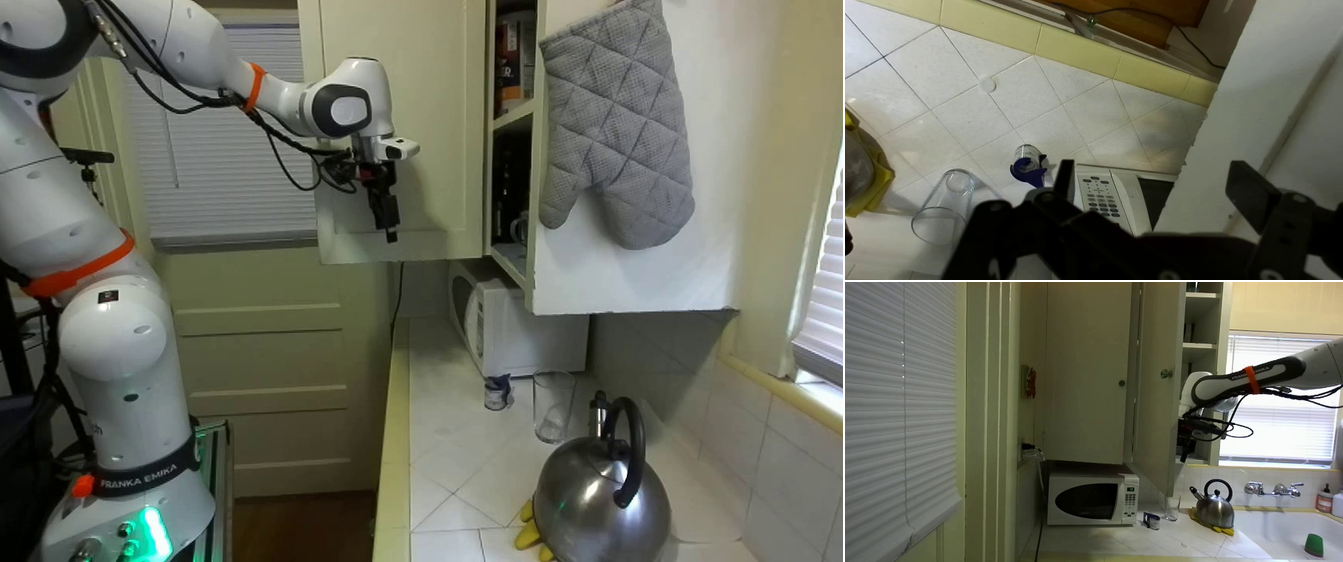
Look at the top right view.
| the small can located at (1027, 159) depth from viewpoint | 21.6 in. |
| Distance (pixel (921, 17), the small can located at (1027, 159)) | 11.3 in. |
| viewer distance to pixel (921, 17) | 17.6 in. |
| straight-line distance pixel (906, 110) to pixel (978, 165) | 6.5 in. |
